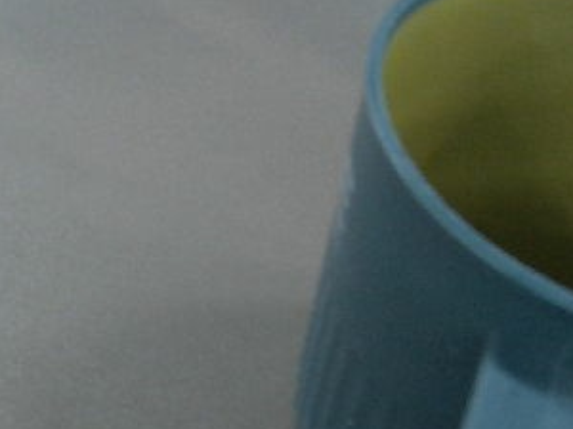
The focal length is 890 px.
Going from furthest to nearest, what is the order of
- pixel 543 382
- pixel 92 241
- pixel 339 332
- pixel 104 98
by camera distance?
pixel 104 98 → pixel 92 241 → pixel 339 332 → pixel 543 382

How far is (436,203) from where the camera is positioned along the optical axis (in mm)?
125

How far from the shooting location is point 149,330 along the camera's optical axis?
0.683 ft

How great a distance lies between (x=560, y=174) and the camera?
7.66 inches

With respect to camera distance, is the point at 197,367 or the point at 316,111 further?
the point at 316,111

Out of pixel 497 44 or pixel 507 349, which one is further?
pixel 497 44

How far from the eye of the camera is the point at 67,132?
0.814ft

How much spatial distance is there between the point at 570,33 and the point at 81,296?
4.88 inches

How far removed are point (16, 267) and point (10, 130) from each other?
4.9 cm

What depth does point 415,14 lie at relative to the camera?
0.159 meters

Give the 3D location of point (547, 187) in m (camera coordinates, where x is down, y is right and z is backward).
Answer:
(-0.006, 0.058, -0.197)

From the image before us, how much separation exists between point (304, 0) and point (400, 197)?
19.4 centimetres

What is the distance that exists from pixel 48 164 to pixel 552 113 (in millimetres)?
131

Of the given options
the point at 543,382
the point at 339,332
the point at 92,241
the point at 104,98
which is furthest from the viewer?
the point at 104,98

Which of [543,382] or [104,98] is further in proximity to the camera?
[104,98]

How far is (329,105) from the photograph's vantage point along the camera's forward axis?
0.273m

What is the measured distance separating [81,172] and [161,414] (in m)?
0.076

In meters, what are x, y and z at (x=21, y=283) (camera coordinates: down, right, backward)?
(0.016, -0.063, -0.212)

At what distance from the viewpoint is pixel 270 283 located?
223mm

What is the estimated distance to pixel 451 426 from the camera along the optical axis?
14.0 centimetres

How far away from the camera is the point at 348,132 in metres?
0.266

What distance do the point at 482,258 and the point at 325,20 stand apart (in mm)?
197

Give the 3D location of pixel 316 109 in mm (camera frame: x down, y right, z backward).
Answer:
(-32, 9, -271)
